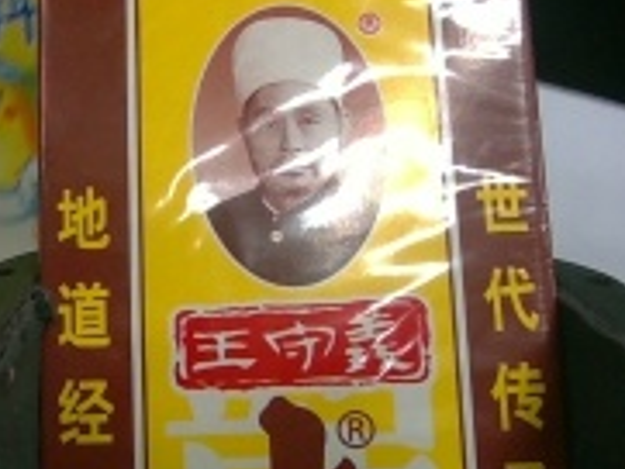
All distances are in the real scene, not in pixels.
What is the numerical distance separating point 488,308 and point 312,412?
21 millimetres

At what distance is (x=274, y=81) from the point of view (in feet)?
0.267

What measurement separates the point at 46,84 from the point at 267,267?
0.031m

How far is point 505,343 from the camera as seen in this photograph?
0.255 ft

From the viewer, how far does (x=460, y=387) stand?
76mm

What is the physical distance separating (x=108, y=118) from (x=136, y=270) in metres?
0.017

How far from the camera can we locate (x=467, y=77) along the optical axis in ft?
0.273

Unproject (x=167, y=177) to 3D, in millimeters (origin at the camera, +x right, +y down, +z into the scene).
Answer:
(-15, -6, 78)

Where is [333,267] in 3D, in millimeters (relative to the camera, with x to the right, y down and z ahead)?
(2, 3, 78)

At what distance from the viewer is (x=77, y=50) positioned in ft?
0.262

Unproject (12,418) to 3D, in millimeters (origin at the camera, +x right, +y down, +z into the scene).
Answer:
(-27, 17, 65)

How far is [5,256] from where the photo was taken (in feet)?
0.791

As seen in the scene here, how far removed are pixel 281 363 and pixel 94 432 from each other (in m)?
0.020

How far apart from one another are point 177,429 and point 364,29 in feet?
0.153

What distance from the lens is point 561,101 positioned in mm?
511

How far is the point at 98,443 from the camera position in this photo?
0.071m

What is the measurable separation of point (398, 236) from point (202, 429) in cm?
2.8

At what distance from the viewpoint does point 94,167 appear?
0.254 feet
